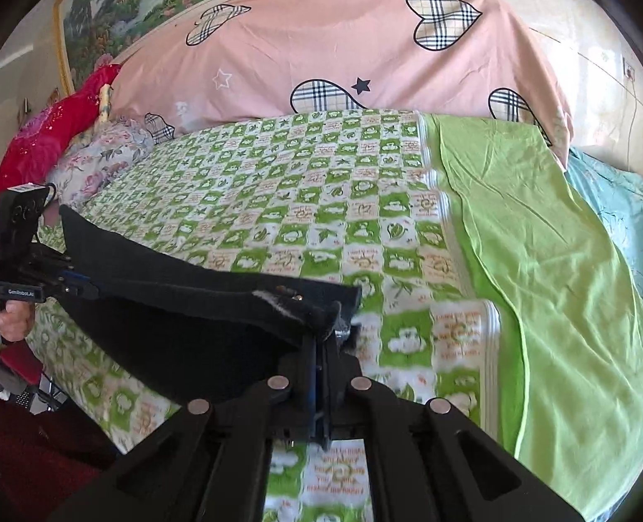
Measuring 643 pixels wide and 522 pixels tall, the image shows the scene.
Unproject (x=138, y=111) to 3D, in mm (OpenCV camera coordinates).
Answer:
(-627, -525, 599)

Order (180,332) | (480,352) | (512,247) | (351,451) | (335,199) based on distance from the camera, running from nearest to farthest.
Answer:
1. (351,451)
2. (480,352)
3. (180,332)
4. (512,247)
5. (335,199)

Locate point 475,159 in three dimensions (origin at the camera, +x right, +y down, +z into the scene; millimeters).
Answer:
(276, -183, 370)

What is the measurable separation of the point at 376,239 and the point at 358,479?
225mm

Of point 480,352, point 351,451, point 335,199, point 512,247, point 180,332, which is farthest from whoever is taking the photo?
point 335,199

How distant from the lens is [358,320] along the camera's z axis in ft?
0.635

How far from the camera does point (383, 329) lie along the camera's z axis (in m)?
0.183

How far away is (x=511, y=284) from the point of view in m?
0.200

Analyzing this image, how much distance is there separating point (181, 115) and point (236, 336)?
0.740 meters

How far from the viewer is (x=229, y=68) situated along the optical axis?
1.604 feet

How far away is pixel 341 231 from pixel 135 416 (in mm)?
290

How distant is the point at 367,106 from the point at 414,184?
0.322 meters

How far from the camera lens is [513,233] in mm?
241

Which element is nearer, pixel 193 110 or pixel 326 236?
pixel 326 236

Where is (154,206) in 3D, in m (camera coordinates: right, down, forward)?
(-0.355, -0.119, 0.451)

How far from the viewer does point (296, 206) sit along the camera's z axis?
0.347 m

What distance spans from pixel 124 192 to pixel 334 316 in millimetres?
730

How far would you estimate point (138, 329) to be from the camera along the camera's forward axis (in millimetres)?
207

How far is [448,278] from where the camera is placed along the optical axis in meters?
0.217

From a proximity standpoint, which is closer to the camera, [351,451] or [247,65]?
[351,451]

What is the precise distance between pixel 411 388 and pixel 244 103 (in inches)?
27.51

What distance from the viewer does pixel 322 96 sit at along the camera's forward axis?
53.2 centimetres

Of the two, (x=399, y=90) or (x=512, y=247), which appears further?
(x=399, y=90)
